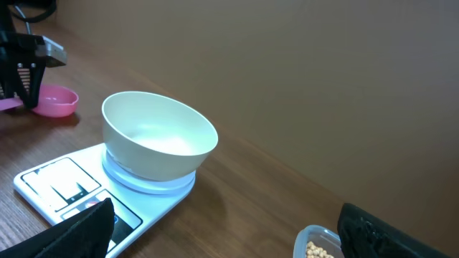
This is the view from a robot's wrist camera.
Query: What's the approach-axis offset to the scale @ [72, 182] from the fingertips? No need to be exact.
Result: ~154 mm
Query: How far does the arm still need to advance before the fingertips are even with the bowl @ [161, 137]? No need to be exact.
Result: ~284 mm
Query: Is the bowl @ [161, 137] to the gripper's left or to its right?
Result: left
Query: Is the gripper currently to the right of the scale, so that it must move left? (Y/N)
Result: Y
